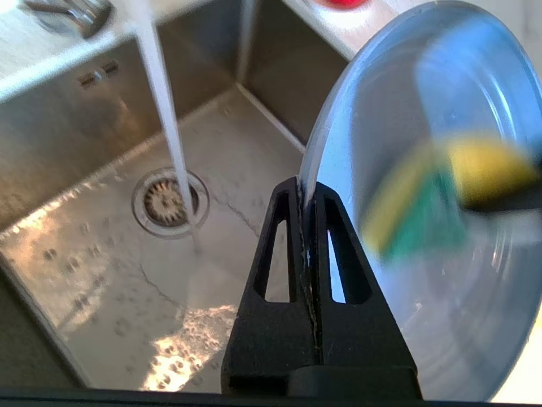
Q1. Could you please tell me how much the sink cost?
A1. I'm sorry, but I can't tell the sink's price from a photo.

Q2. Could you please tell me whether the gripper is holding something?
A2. Yes, it is.

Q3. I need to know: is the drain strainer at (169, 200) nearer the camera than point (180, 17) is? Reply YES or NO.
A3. NO

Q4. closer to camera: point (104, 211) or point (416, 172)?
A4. Point (416, 172)

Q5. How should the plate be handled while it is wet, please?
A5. Grip it firmly by the rim.

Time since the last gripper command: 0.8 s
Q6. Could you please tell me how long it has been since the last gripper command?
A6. 0.8 s

